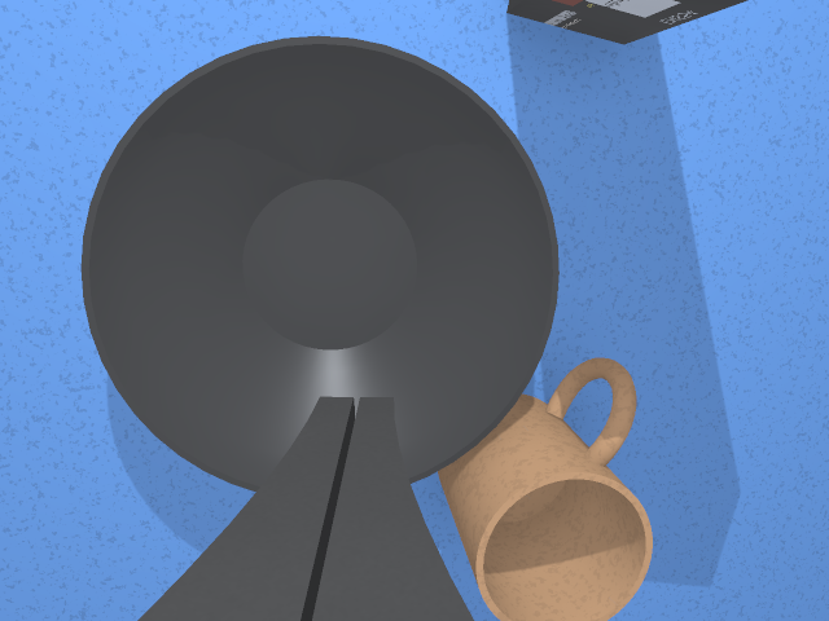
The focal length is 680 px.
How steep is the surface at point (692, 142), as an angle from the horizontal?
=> About 0 degrees.
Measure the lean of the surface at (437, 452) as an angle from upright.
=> About 33 degrees.
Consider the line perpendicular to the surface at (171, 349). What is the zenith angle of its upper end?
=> About 43 degrees.
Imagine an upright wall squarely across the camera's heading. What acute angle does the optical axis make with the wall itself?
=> About 15 degrees.
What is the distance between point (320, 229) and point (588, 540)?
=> About 0.20 m.
